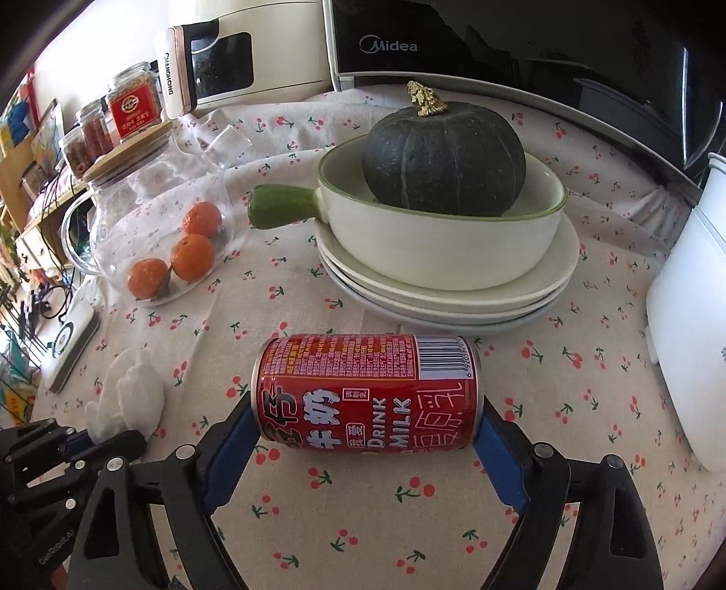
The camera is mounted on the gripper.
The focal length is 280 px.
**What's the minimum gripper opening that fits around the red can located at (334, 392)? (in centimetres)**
I'd put it at 4.5 cm.

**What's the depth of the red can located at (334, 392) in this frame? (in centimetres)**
Estimated at 9.3 cm.

